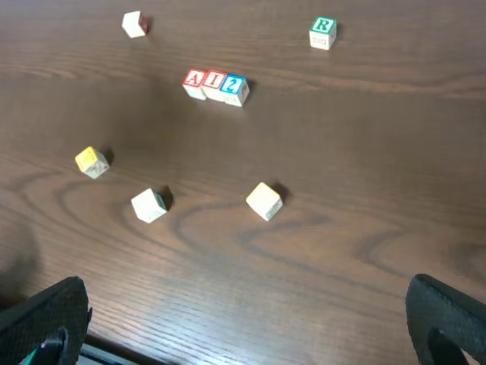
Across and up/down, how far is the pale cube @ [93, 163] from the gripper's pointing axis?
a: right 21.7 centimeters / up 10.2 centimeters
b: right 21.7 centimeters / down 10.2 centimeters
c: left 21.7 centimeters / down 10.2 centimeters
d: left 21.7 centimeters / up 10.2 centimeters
c
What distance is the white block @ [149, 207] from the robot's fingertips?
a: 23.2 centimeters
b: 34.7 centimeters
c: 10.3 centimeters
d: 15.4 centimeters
b
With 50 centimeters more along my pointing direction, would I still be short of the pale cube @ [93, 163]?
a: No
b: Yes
a
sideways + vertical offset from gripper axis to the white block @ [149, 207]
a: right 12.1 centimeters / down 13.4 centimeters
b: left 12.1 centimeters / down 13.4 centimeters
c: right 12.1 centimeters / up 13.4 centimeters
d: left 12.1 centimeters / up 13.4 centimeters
b
